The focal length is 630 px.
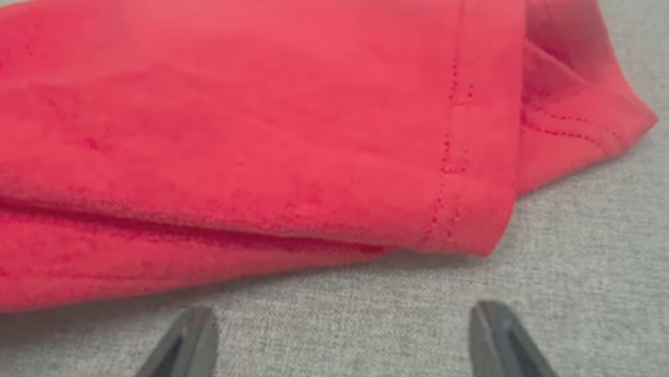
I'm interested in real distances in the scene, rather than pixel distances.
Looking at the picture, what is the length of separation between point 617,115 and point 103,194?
130mm

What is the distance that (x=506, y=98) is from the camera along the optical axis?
156 mm

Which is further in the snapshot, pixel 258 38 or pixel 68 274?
pixel 258 38

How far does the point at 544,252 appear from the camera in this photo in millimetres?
150

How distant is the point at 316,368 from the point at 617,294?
70mm

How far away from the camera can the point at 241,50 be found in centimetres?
15.2

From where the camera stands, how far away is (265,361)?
0.441 feet

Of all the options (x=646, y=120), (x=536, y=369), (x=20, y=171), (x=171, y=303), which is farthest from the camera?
(x=646, y=120)

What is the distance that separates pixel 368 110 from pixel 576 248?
6.0 cm

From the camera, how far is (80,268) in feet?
0.427

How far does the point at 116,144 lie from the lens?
0.438ft

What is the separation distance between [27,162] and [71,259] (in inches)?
0.83

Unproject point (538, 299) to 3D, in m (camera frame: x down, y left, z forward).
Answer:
(0.025, -0.046, 0.140)

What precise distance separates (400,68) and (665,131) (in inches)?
3.16

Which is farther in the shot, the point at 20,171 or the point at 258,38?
the point at 258,38

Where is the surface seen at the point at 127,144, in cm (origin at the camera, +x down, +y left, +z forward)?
(-0.9, 4.3, 13.4)

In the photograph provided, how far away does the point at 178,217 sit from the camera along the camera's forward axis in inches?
5.19

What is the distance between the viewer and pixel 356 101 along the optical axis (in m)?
0.153

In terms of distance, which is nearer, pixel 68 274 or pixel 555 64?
pixel 68 274

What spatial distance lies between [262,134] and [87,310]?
2.34 inches

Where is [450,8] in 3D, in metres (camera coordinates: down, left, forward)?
(-0.046, -0.030, 0.169)

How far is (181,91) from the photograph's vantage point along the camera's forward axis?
14.1cm

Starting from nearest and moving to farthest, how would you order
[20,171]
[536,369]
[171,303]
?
[536,369] → [20,171] → [171,303]
